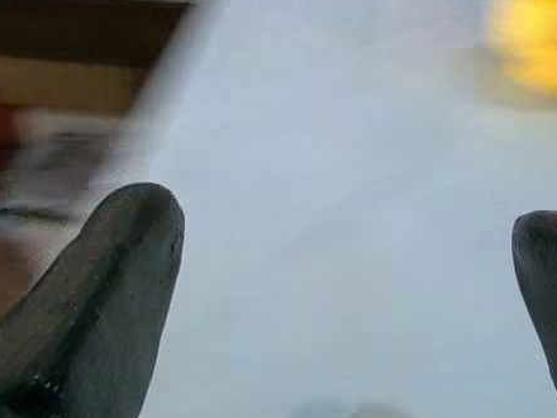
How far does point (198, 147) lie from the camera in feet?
0.77

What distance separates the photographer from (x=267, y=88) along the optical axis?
28.6cm

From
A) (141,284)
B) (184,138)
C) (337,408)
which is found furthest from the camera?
(184,138)

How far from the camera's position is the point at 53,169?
97.6 cm

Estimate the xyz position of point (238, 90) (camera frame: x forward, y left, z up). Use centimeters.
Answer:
(28.2, 2.2, 6.5)

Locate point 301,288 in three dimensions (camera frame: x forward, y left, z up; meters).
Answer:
(0.167, -0.008, -0.025)

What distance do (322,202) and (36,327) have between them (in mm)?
148

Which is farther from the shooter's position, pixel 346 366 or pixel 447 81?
pixel 447 81

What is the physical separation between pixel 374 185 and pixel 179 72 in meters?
0.14

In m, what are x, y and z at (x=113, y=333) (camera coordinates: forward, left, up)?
(0.071, 0.022, -0.017)

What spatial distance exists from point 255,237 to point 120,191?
0.312 ft

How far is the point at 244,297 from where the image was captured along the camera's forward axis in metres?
0.16

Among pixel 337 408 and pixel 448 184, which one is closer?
pixel 337 408

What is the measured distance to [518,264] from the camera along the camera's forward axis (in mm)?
99

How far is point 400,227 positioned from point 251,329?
0.07m

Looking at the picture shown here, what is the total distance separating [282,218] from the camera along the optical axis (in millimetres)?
195

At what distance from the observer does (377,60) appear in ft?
1.06

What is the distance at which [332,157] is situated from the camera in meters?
0.23

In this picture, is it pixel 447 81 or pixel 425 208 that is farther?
pixel 447 81

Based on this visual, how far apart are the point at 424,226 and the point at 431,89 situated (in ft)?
0.43

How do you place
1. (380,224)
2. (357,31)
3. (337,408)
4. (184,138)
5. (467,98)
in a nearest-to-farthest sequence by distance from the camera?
(337,408)
(380,224)
(184,138)
(467,98)
(357,31)

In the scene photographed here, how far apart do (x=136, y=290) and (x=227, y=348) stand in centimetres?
7.4

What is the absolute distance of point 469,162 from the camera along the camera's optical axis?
9.18 inches
